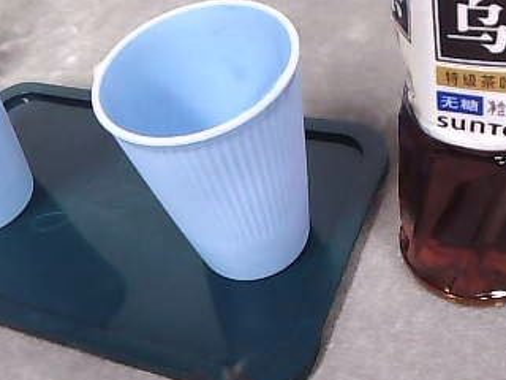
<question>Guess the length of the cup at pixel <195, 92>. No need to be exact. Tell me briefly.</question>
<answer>About 12cm, I think.</answer>
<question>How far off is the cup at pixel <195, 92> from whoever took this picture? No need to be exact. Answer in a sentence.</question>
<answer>It's about 32cm away.</answer>
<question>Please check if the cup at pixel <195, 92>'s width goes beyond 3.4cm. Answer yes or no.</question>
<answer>yes</answer>
